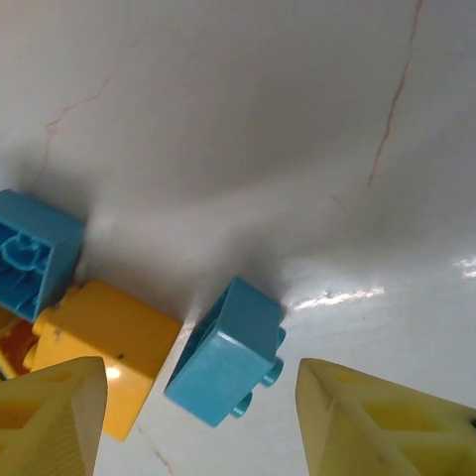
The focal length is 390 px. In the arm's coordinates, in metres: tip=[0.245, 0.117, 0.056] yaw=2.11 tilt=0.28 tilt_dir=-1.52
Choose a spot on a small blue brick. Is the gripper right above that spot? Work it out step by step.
Small blue brick: at (228, 349)
Spot straight below the gripper: (213, 346)
Gap right in the picture ≈ 0.004 m
Gap up in the picture ≈ 0.000 m
Picture right, in the arm's axes = (cos(yaw), sin(yaw)) = (cos(2.11), sin(2.11)) = (-0.513, 0.858)
Picture up, in the arm's axes = (-sin(yaw), cos(yaw)) = (-0.858, -0.513)
Move = gap right * picture right + gap up * picture up = 0.004 * (-0.513, 0.858) + 0.000 * (-0.858, -0.513) = (-0.002, 0.003) m
Goal = tip + move = (0.245, 0.117) + (-0.002, 0.003) = (0.243, 0.120) m
Distance to move = sqrt((-0.002)^2 + 0.003^2) = 0.004 m
Lined up (within 0.02 m)? 0.004 < 0.02, so yes
